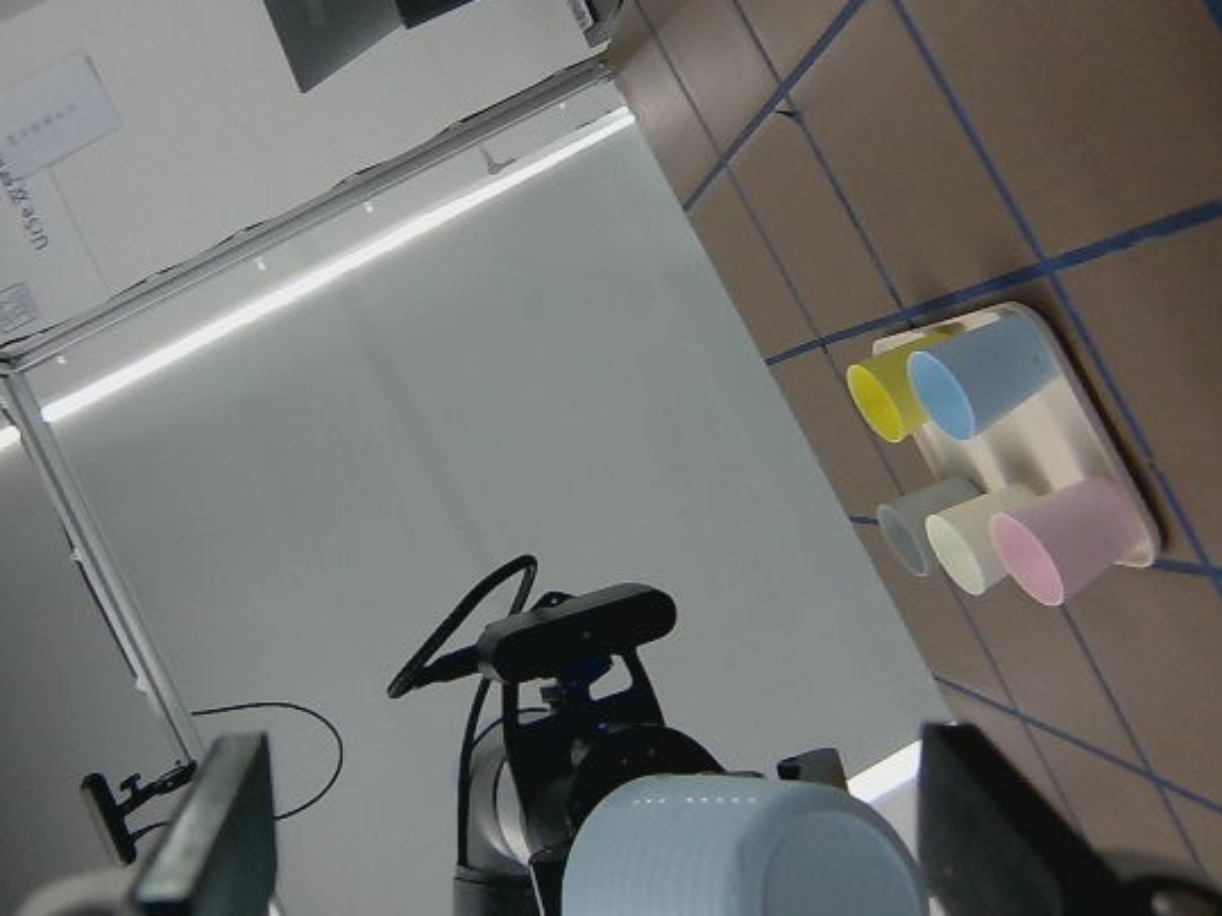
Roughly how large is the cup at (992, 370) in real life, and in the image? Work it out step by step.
Physical span ≈ 9.7 cm
Edges: (924, 405), (1045, 344)
Apparent span = √((1045 − 924)² + (405 − 344)²) = 136 px
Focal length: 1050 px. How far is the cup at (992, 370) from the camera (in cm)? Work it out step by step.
Depth = focal length × physical span / apparent span = 1050 × 9.7 / 136 = 74.9 cm
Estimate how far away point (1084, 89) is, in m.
0.60
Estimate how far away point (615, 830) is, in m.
0.31
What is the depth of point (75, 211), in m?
2.51
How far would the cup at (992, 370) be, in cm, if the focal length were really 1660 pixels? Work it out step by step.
Depth = focal length × physical span / apparent span = 1660 × 9.7 / 136 = 118.4 cm
